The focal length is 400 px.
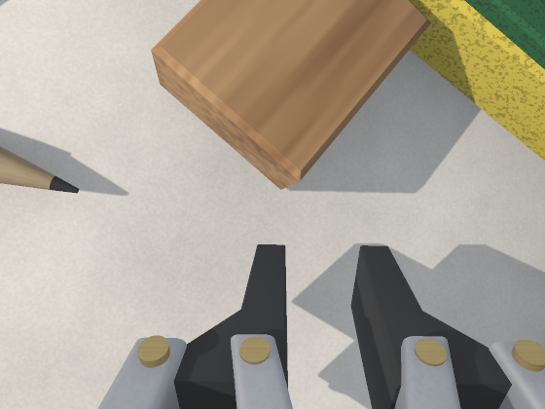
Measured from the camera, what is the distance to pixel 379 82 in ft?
0.283

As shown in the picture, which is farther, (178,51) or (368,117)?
(368,117)

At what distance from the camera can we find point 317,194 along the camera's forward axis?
105 mm

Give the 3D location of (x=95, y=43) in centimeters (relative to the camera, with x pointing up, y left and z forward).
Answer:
(3.9, 4.3, 9.6)

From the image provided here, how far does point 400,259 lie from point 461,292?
0.068ft

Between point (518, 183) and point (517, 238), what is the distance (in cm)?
1.6

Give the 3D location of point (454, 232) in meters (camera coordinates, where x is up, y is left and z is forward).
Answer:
(-0.008, -0.052, 0.112)

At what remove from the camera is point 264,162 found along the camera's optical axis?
89 millimetres

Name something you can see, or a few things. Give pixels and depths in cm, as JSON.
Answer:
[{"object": "block", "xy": [287, 57], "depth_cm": 8.2}, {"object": "sponge", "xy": [513, 50], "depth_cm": 9.0}]

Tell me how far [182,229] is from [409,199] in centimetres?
6.2

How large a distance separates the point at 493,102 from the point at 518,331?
0.215 ft

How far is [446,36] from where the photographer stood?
0.098 meters

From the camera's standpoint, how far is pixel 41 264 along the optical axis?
91mm

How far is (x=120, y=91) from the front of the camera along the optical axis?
97 millimetres

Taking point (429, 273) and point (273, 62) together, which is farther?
point (429, 273)

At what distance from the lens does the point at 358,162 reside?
10.7 centimetres

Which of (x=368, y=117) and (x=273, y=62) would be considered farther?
(x=368, y=117)

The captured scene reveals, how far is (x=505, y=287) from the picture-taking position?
114mm
